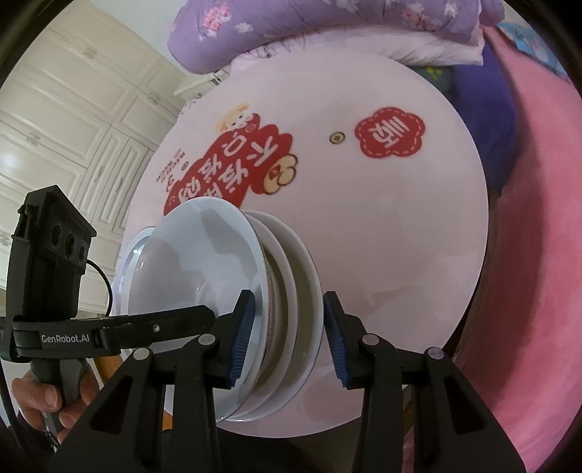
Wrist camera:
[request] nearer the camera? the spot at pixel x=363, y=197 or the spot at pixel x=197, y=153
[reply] the spot at pixel x=363, y=197
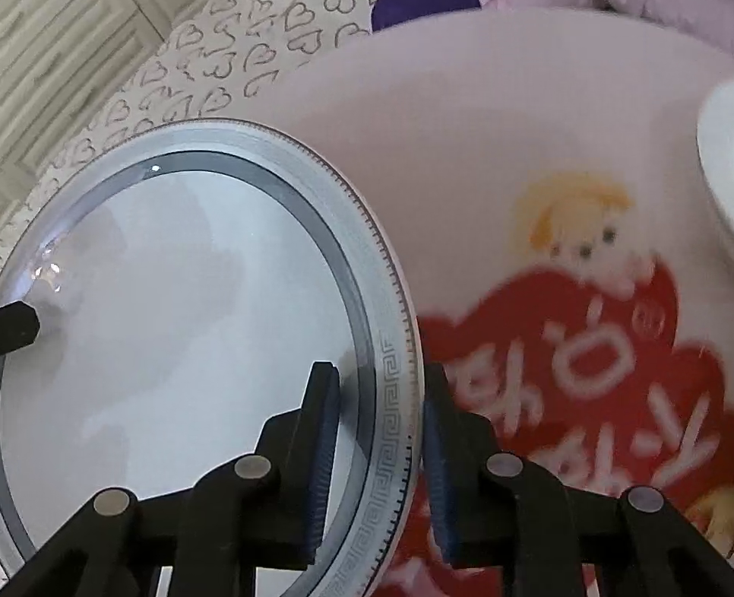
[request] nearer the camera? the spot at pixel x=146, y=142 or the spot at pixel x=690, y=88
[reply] the spot at pixel x=146, y=142
